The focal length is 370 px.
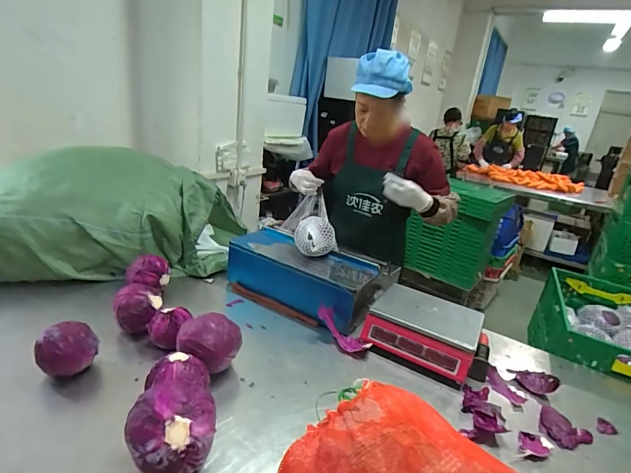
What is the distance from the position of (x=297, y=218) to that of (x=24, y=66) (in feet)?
4.429

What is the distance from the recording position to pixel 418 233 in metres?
2.242

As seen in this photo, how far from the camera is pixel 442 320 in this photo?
106.1 cm

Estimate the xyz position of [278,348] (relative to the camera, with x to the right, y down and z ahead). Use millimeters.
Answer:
(-100, 306, 1018)

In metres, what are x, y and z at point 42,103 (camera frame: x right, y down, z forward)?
(-1.213, -0.594, 1.657)

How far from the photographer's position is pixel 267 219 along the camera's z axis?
2.594 metres

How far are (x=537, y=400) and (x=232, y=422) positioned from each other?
0.763 metres

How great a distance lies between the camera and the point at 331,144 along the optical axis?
57.69 inches

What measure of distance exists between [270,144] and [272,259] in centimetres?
116.6

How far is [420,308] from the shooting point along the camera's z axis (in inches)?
43.24

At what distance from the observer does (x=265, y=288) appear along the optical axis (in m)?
1.212

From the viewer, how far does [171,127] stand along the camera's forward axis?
172.8 cm

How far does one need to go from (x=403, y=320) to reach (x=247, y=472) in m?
0.547

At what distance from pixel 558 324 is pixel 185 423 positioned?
1289mm

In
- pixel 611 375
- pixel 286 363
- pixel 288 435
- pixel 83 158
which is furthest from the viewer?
pixel 83 158

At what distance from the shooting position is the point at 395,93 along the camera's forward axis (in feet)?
4.016

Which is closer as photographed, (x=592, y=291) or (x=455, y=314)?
(x=455, y=314)

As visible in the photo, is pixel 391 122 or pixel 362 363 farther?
pixel 391 122

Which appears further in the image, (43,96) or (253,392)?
(43,96)

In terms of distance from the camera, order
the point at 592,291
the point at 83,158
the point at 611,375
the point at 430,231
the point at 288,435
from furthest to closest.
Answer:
the point at 430,231
the point at 592,291
the point at 83,158
the point at 611,375
the point at 288,435

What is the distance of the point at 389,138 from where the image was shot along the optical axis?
1349 mm

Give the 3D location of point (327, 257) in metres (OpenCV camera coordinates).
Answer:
(0.039, 0.071, 1.241)

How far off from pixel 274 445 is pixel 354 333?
0.452 meters
